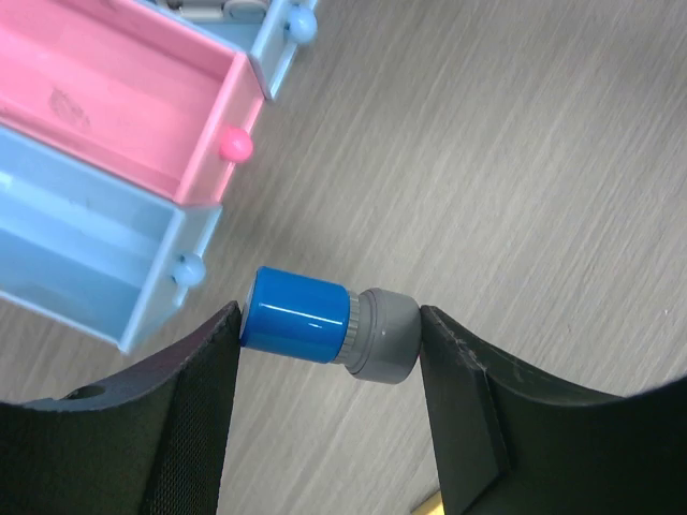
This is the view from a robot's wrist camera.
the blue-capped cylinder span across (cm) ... 3
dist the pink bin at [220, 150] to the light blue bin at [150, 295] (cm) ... 8
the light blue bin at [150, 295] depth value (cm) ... 20
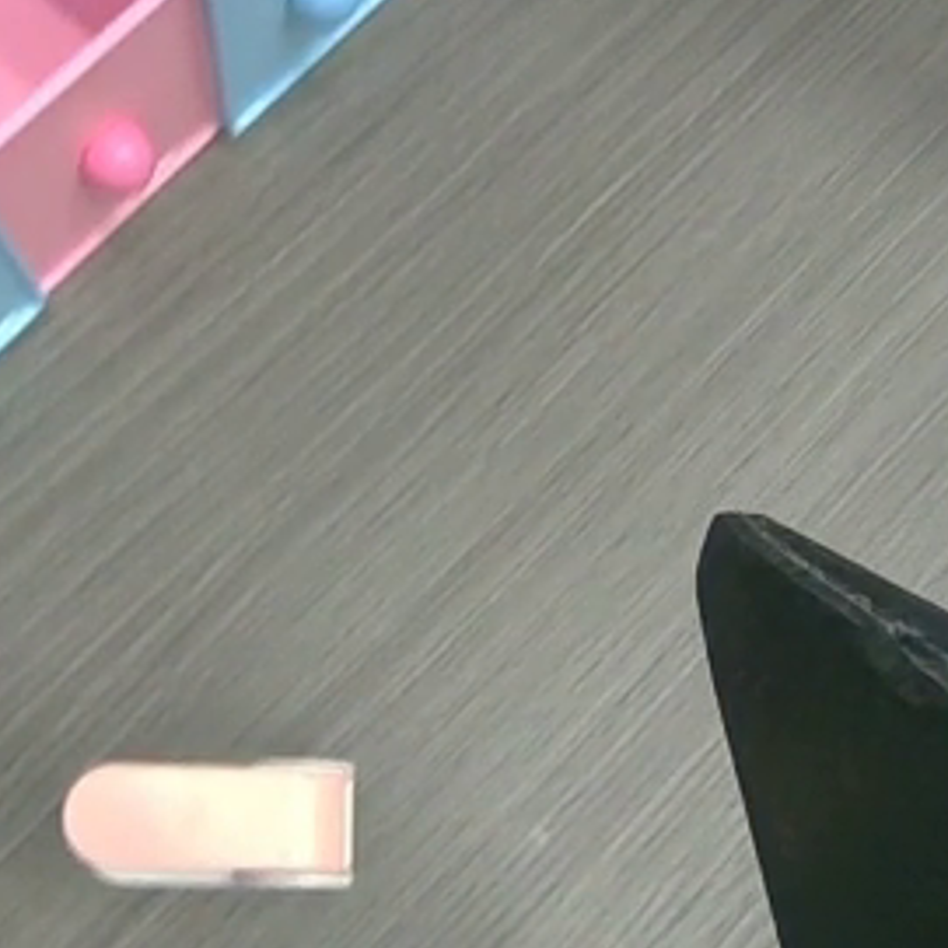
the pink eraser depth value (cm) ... 30
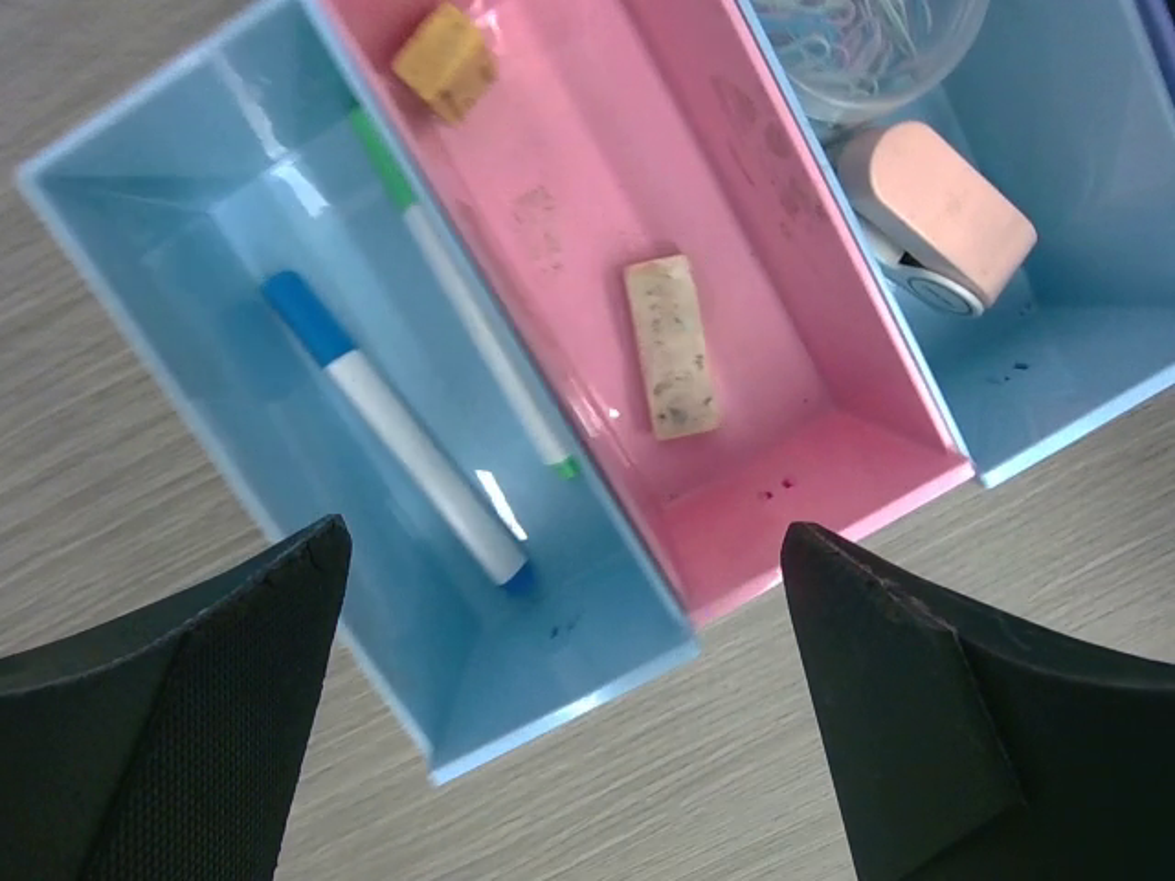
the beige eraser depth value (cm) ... 22
